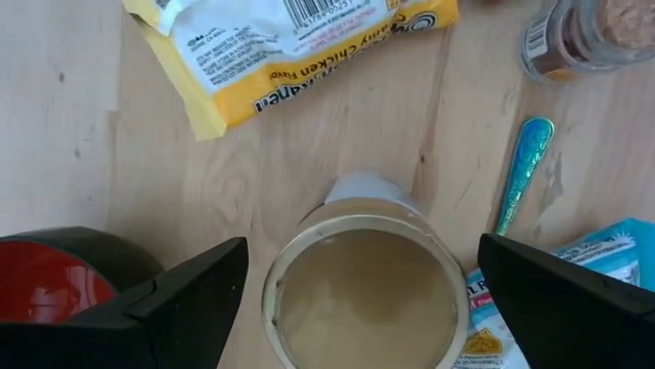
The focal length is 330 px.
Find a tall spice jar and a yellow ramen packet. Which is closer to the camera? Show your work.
Tall spice jar: at (360, 282), depth ≈ 8.8 cm
Yellow ramen packet: at (281, 51), depth ≈ 14.7 cm
Comparison: 8.8 < 14.7
Answer: tall spice jar
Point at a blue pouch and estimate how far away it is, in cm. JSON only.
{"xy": [605, 251], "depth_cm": 16.6}
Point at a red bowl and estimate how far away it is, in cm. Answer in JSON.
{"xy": [51, 282], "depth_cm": 18.0}
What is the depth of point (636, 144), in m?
0.177
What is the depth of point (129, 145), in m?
0.208
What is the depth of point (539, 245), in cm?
19.2
